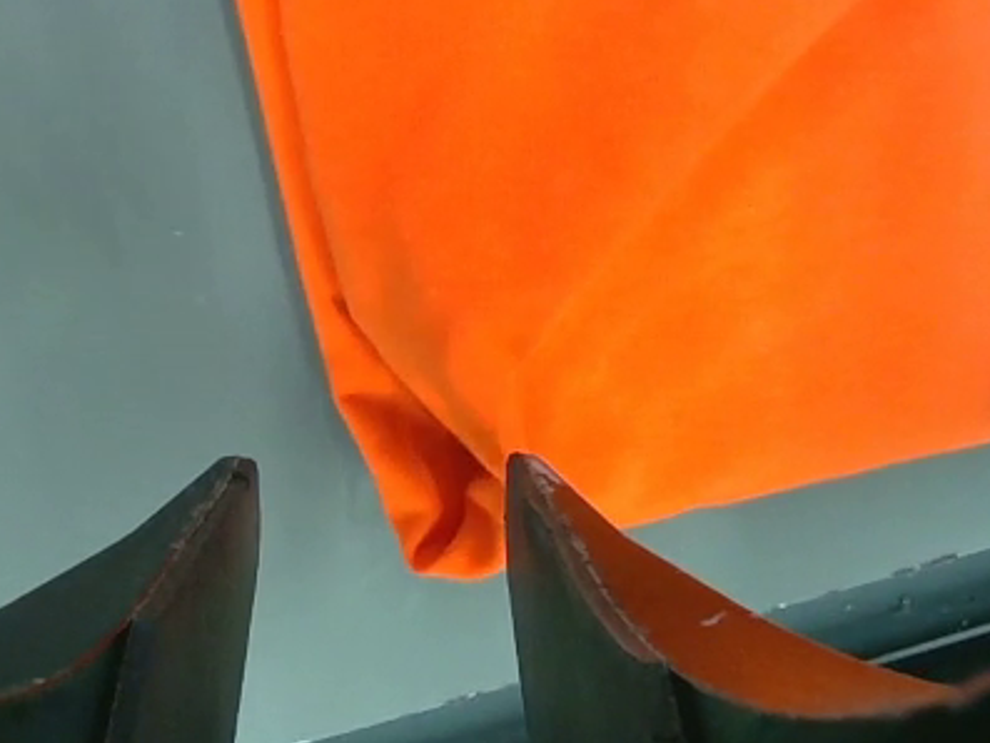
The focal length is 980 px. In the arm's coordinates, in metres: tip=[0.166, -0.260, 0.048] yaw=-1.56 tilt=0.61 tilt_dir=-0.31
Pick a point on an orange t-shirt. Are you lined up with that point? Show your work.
Orange t-shirt: pixel (711, 91)
Going straight down, the gripper lands at: (346, 417)
Error right in the image ≈ 0.051 m
Error up in the image ≈ 0.056 m
Image right, in the arm's axes = (cos(yaw), sin(yaw)) = (cos(-1.56), sin(-1.56)) = (0.011, -1.000)
Image up, in the arm's axes = (-sin(yaw), cos(yaw)) = (1.000, 0.011)
Move = error right * image right + error up * image up = 0.051 * (0.011, -1.000) + 0.056 * (1.000, 0.011) = (0.057, -0.050) m
Target = tip + move = (0.166, -0.260) + (0.057, -0.050) = (0.223, -0.310) m
Distance to move = sqrt(0.057^2 + (-0.050)^2) = 0.076 m
Lined up (within 0.02 m)? 0.076 >= 0.02, so no
